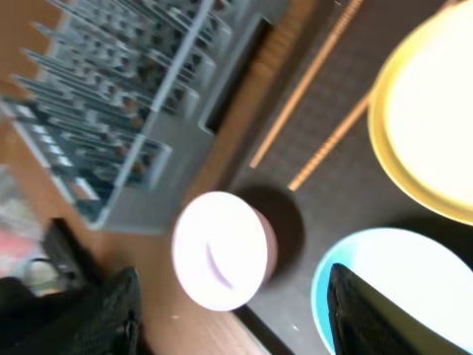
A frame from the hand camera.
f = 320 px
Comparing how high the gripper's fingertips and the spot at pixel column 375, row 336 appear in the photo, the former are higher.
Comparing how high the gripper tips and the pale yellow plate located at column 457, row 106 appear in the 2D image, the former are lower.
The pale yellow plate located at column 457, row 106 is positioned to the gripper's right.
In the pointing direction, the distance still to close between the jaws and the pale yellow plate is 19.3 cm.
